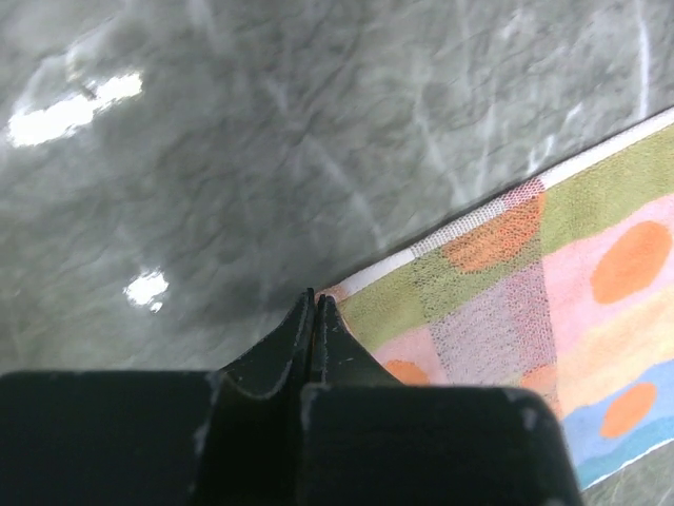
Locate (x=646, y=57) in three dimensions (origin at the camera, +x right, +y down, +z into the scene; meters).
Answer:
(0.118, -0.075, 0.155)

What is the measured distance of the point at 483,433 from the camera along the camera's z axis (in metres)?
0.031

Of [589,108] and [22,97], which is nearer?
[22,97]

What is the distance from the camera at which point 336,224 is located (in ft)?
0.477

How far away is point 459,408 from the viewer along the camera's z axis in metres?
0.033

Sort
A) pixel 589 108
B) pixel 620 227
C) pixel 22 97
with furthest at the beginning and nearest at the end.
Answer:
1. pixel 620 227
2. pixel 589 108
3. pixel 22 97

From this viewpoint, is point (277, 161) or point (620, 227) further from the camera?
point (620, 227)

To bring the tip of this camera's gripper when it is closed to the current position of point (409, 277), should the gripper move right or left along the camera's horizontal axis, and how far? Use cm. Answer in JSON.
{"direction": "right", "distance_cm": 3.5}

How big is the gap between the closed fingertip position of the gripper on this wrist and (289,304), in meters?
0.012

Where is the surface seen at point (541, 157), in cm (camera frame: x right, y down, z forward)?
(8.1, -3.8, 16.0)

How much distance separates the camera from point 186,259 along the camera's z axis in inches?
5.30

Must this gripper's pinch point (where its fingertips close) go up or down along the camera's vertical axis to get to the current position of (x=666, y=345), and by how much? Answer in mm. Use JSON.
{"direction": "down", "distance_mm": 35}

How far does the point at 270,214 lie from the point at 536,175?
10.7 cm

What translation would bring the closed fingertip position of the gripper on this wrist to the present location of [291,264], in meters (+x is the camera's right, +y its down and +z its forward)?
(-0.010, -0.015, -0.003)

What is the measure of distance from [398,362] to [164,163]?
122 mm

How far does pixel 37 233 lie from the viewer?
0.386 feet

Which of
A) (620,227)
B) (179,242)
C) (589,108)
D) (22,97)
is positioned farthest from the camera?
(620,227)

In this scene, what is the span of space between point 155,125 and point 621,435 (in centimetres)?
32.7

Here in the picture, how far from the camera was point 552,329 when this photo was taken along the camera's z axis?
0.659 feet

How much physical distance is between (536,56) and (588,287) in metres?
0.112

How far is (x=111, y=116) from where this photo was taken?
0.365 ft

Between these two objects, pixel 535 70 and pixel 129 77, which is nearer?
pixel 129 77

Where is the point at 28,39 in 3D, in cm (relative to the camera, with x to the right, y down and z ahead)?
(-7.5, -5.3, 9.9)

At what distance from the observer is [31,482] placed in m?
0.029

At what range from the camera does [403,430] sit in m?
0.032

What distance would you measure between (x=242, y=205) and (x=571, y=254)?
0.145 metres
